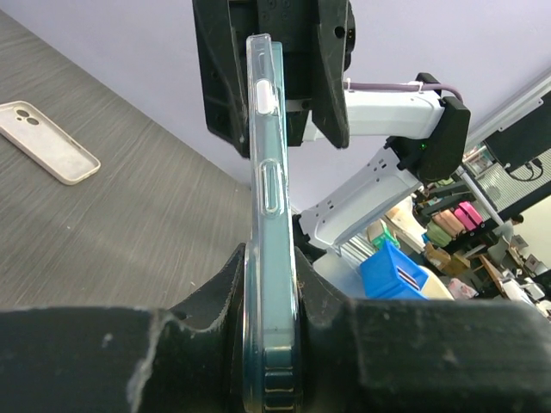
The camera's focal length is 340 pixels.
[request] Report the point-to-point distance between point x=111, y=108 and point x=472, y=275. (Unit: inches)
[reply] 174.1 in
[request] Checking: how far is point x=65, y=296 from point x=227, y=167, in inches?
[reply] 19.7 in
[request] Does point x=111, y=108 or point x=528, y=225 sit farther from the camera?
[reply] Point x=528, y=225
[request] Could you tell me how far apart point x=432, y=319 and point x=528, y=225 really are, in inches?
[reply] 230.4 in
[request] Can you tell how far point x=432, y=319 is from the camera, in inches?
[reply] 1.3 in
